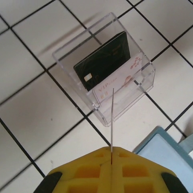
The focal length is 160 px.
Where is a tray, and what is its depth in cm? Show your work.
Pixel: (119, 110)
Endpoints: (79, 34), (132, 104)
Span in the image = sqrt((132 - 79)**2 + (104 - 34)**2) = 88 px
Physical span ~ 15.3 cm
Depth = focal length * physical span / span in the image = 160 * 15.3 / 88 = 27.8 cm
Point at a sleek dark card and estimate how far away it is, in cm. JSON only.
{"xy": [103, 60], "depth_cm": 22.0}
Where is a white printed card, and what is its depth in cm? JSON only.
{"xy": [121, 78], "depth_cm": 22.8}
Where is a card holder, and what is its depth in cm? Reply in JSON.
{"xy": [169, 157], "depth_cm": 24.3}
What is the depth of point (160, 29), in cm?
29.2
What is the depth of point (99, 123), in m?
0.249
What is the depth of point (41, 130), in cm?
23.9
